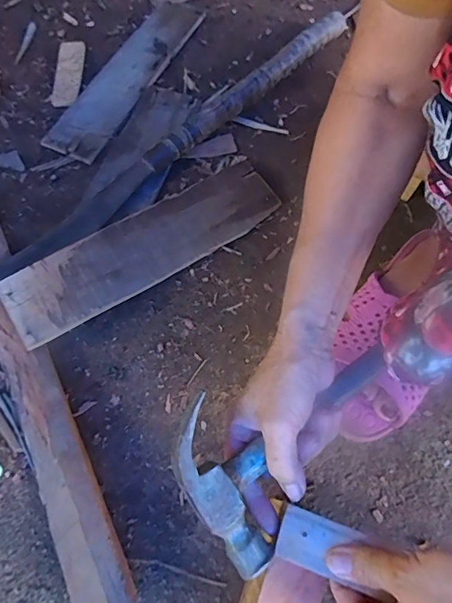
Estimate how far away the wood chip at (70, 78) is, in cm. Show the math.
Opposite edges: (74, 41), (62, 107)
Real size: about 9.9 cm
Apparent size = sqrt((74 - 62)^2 + (107 - 41)^2) = 67 px
Focal length: about 440 px
Distance = focal length * real size / apparent size = 440 * 9.9 / 67 = 65.0 cm
